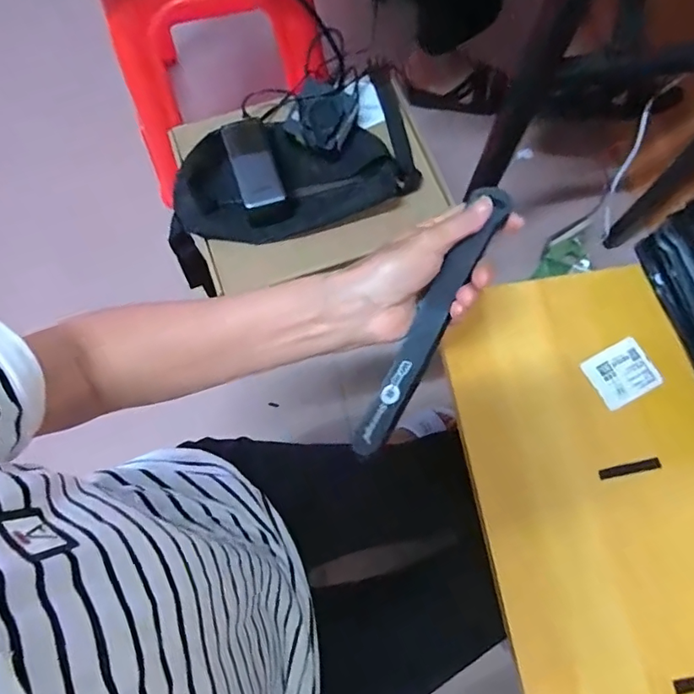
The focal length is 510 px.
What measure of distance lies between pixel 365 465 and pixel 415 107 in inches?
36.10

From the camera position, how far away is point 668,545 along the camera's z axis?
46.1cm

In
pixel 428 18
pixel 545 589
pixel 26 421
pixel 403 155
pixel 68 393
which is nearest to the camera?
pixel 26 421

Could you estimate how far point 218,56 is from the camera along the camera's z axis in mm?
1278

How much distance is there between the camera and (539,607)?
1.417ft

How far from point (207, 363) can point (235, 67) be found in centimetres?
124.2

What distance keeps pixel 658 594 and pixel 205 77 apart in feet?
4.680

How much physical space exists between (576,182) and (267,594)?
1.038 m

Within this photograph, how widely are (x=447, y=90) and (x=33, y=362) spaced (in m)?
1.086

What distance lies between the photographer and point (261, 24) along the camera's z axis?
1212mm

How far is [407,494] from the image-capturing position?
0.573 metres

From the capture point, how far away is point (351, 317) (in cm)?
31.5

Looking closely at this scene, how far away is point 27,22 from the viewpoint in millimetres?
841

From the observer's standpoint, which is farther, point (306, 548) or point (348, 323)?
point (306, 548)

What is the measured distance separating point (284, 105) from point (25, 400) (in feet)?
1.832

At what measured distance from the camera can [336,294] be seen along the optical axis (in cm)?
31.2

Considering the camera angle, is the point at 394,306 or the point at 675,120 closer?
the point at 394,306

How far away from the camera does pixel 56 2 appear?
0.779m

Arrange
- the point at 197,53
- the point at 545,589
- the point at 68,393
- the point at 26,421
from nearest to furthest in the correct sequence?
1. the point at 26,421
2. the point at 68,393
3. the point at 545,589
4. the point at 197,53

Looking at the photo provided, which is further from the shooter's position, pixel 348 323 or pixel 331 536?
pixel 331 536

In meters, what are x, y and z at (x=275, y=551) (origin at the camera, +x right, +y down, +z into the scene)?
(-0.061, 0.176, 0.439)

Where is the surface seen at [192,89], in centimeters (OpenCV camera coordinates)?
(-40.9, -68.3, 135.9)

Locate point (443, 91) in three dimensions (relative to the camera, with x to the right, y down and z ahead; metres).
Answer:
(0.211, -0.558, 1.117)
